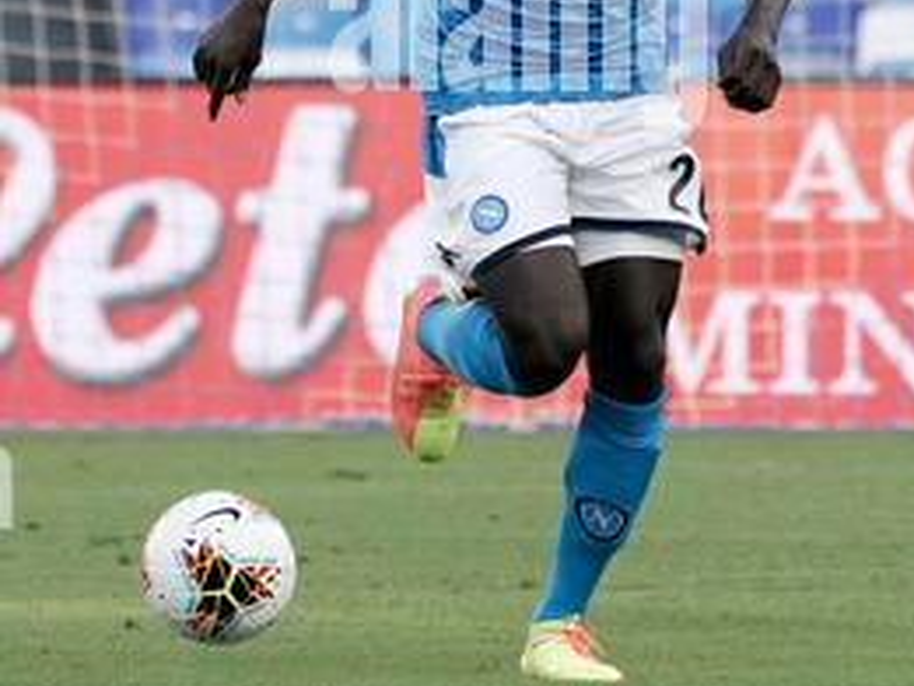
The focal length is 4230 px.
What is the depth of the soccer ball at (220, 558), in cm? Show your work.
Opposite edges: (141, 566), (298, 566)
Real size ≈ 30.3 cm
Size in the image = 298 - 141 = 157 px
Distance = focal length × real size / size in the image = 4230 × 30.3 / 157 = 816.4 cm
